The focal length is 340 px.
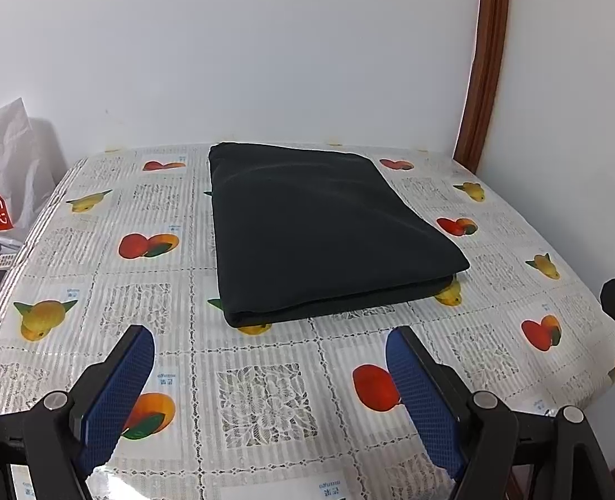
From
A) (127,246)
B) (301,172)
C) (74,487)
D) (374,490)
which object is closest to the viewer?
(74,487)

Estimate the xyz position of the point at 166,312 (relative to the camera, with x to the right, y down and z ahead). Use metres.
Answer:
(-0.147, 0.067, 0.337)

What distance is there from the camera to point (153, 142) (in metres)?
0.657

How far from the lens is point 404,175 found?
683 mm

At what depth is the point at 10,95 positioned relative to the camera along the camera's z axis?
47.5 cm

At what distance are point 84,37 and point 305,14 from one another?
454 mm

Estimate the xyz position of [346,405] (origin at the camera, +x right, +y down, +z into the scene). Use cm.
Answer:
(3.7, 13.8, 28.2)

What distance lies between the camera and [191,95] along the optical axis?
62.3 centimetres

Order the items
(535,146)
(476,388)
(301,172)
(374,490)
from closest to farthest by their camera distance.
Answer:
(374,490) → (476,388) → (301,172) → (535,146)

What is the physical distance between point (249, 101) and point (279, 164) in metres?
0.253

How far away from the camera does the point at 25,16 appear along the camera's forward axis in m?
0.389

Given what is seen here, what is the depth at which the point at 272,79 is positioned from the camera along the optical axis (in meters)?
0.649

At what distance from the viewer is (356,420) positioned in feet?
0.886

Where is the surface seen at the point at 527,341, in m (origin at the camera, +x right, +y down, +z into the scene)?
(0.280, 0.116, 0.359)

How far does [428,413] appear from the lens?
0.083 meters

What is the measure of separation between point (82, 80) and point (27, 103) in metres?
0.149

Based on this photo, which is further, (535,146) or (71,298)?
(535,146)

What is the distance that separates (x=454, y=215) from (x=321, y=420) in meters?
0.452

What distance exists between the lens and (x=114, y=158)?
0.599 meters

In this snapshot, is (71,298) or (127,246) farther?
(127,246)

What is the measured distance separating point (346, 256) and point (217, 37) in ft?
1.688

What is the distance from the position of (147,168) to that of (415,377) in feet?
2.007
